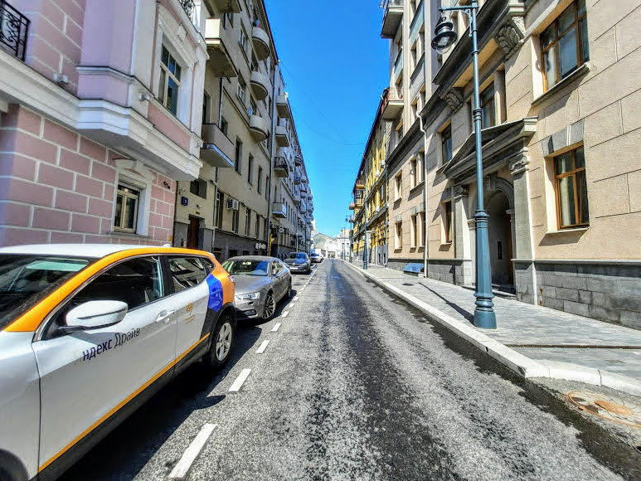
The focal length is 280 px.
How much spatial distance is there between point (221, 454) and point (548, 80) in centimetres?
1142

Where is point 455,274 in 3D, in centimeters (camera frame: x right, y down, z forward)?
(613, 156, 1263)

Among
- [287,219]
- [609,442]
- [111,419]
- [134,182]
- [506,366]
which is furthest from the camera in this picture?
[287,219]

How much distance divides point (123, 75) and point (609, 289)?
11440 mm

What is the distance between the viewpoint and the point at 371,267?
1077 inches

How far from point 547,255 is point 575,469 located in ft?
23.3

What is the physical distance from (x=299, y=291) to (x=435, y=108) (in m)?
12.3

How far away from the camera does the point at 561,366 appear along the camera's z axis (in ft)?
12.2

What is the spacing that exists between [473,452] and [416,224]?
17.2m

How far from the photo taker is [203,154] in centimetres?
1171

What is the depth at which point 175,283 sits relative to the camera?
2.98 metres

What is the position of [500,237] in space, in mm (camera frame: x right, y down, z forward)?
(7578, -122, 11730)

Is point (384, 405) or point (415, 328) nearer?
point (384, 405)

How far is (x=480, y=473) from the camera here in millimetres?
2094

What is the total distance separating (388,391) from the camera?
3308mm

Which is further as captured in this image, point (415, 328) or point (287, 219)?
point (287, 219)

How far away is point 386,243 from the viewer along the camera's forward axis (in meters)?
26.6

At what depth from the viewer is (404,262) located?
20353 millimetres

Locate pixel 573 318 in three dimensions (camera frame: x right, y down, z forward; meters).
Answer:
(5.78, 1.79, 6.37)

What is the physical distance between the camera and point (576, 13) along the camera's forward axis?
7.11 m

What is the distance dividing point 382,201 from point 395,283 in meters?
16.7

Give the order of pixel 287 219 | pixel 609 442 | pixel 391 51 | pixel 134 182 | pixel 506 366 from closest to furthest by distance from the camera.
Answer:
pixel 609 442, pixel 506 366, pixel 134 182, pixel 391 51, pixel 287 219
